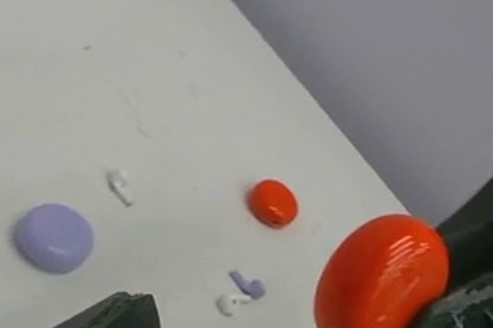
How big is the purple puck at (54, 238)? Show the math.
Actual span: about 4.8 cm
Edge pixels: (28, 212), (80, 264)
Span in pixels = sqrt((80 - 28)^2 + (264 - 212)^2) = 74 px
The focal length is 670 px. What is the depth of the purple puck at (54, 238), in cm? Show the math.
Distance = focal length * actual span / span in pixels = 670 * 4.8 / 74 = 43.5 cm
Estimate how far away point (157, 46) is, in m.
0.684
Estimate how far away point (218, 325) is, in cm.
51.7
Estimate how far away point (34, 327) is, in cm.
41.8
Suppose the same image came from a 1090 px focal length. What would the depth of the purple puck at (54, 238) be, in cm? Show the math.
Distance = focal length * actual span / span in pixels = 1090 * 4.8 / 74 = 70.7 cm
